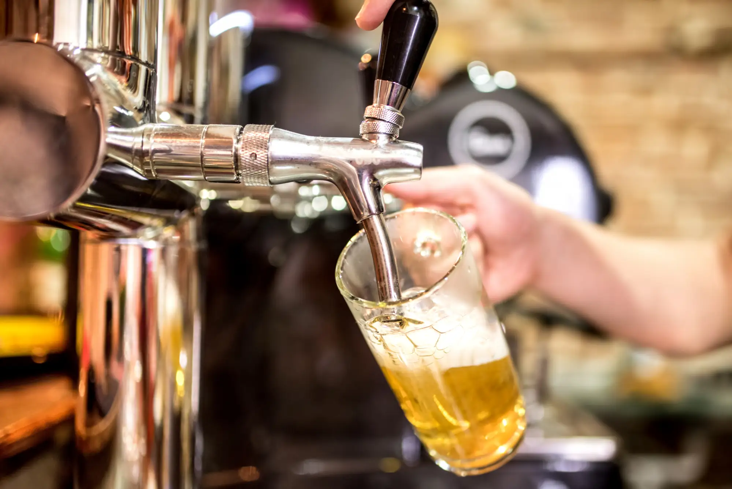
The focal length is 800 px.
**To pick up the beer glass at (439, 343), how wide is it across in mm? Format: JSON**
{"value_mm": 69}

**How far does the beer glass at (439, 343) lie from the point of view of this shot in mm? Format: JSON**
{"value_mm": 418}

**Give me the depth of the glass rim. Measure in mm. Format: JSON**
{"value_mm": 392}

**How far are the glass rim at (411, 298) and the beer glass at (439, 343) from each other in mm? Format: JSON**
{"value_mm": 40}

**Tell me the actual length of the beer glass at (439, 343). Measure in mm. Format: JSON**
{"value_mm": 150}

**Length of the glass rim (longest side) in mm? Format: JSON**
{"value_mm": 71}

